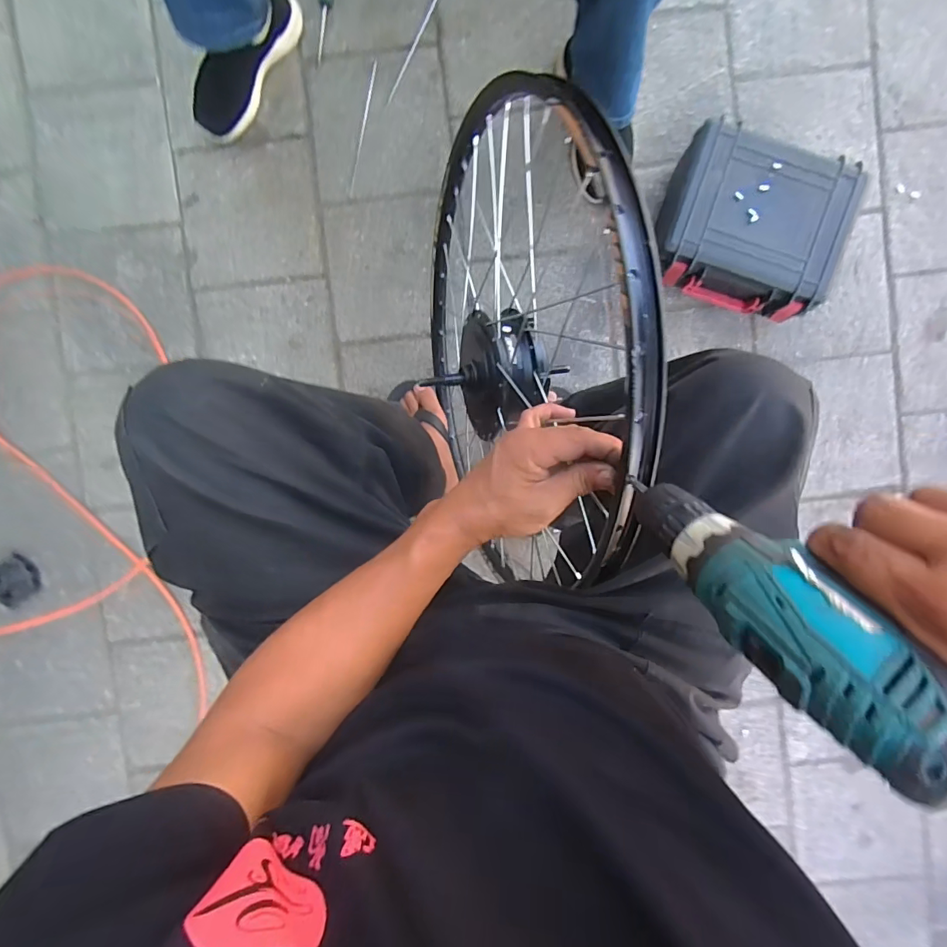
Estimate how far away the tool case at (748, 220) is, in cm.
75.2
